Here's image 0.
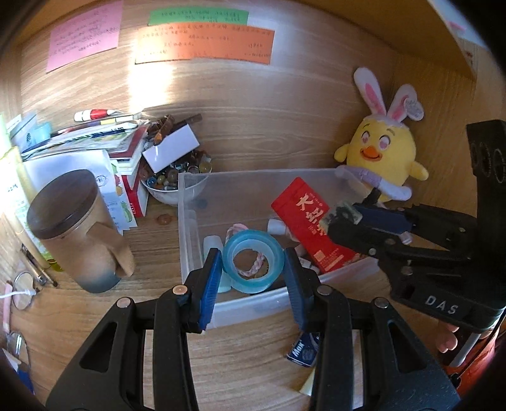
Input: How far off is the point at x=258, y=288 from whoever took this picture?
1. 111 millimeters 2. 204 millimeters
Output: 1
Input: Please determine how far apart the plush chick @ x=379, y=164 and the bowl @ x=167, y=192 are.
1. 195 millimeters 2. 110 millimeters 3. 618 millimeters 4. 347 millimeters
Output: 4
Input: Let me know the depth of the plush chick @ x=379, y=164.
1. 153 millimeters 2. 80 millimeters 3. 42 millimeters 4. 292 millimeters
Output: 4
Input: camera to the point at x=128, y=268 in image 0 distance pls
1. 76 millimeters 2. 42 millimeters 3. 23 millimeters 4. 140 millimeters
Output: 4
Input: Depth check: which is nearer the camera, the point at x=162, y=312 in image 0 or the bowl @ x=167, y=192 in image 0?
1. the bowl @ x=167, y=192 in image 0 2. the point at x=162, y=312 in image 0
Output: 2
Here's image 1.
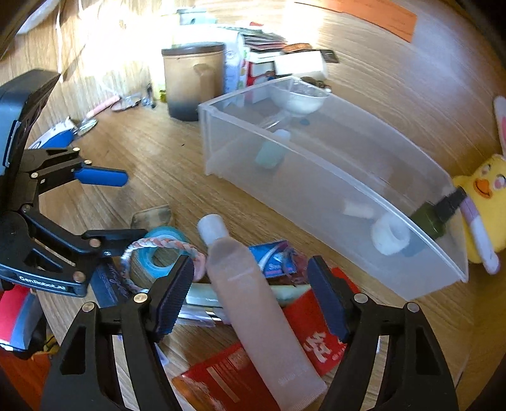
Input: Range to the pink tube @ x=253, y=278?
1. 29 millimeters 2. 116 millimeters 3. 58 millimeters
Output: 2
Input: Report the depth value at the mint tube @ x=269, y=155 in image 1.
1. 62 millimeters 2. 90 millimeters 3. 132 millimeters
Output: 3
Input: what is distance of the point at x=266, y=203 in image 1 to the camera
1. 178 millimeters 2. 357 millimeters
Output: 1
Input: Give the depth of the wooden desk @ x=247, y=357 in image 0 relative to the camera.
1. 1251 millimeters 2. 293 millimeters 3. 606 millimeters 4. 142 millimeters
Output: 4
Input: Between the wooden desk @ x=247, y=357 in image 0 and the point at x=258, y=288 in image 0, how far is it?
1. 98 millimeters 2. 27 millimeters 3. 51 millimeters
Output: 1
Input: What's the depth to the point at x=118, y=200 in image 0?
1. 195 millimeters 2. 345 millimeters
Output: 1
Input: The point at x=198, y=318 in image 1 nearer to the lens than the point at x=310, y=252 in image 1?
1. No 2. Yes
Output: 2
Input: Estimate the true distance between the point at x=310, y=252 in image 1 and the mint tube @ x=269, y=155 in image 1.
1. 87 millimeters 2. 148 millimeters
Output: 1
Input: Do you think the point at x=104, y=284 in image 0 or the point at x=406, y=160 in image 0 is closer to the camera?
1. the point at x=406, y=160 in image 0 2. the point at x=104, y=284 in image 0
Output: 2
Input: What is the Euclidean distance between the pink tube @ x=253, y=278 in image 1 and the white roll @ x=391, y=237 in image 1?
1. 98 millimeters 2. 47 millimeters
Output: 1
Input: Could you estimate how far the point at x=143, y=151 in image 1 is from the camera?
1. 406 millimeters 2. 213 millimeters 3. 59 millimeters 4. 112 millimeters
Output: 2
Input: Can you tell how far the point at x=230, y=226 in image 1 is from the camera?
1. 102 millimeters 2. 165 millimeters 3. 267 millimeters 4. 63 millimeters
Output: 2
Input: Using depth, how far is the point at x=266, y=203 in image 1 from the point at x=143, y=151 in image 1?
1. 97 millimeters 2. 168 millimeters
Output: 2
